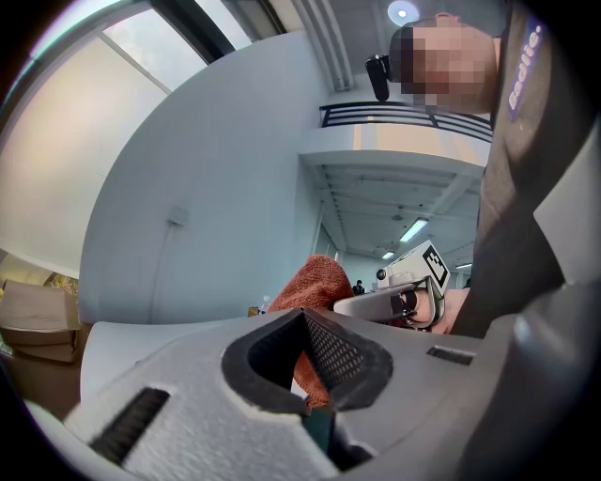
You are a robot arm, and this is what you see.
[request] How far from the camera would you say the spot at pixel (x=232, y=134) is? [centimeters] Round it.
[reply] About 71 cm from the camera.
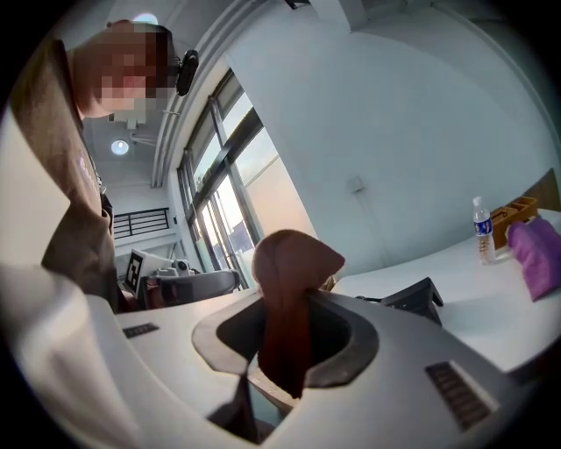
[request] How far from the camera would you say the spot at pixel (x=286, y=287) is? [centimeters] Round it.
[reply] About 9 cm from the camera.
